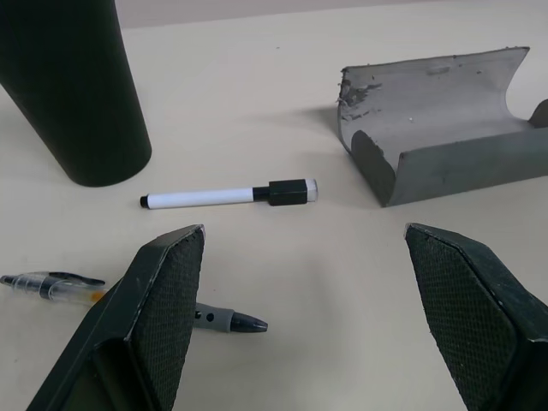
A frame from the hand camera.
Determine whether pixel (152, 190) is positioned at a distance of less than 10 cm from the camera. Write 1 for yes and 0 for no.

0

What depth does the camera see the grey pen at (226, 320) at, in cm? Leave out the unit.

15.3

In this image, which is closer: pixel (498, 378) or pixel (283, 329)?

pixel (498, 378)

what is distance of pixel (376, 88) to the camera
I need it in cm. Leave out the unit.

25.7

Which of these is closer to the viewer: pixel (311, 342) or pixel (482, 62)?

pixel (311, 342)

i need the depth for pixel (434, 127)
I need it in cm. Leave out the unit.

27.2

